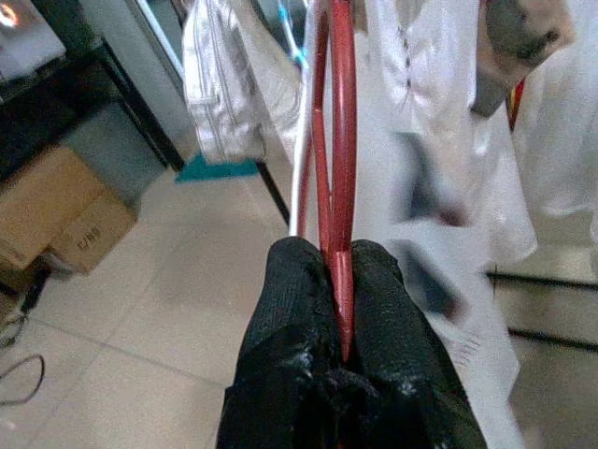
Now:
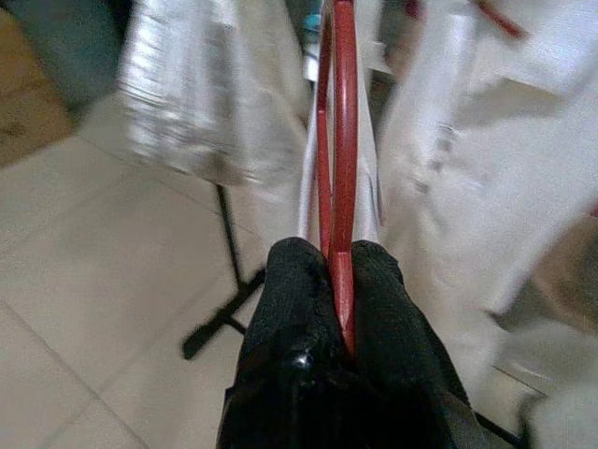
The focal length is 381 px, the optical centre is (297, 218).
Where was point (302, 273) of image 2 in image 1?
on the gripper
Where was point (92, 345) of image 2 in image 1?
[206, 358]
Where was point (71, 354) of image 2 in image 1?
[192, 370]
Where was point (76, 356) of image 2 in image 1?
[197, 370]
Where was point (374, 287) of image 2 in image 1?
on the gripper
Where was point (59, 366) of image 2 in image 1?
[186, 381]
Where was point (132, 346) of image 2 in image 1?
[237, 347]
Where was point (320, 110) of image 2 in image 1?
on the gripper
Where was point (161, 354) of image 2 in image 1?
hidden
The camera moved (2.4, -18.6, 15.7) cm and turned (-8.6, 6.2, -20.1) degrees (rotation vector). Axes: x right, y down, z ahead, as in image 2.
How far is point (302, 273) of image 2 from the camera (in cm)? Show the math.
Match in image 1: it moves with the camera, so can't triangulate
Depth ≈ 7.5 cm
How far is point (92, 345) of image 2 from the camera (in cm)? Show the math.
Match in image 1: (206, 358)
Lens distortion: small
With the camera's turn undone = (206, 358) rotated by (8.6, -6.2, 20.1) degrees = (133, 255)
Disparity in y = 255 − 345 = -90 px
Pixels from centre = 255 − 218 = 37 px
Depth = (focal length × move down − pixels from centre × move ahead) ÷ disparity = (381 × (-18.6) − 37 × 15.7) ÷ (-90) = (-7086.6 − 580.9) ÷ (-90) = -7667.5 ÷ (-90) = 85.2 cm
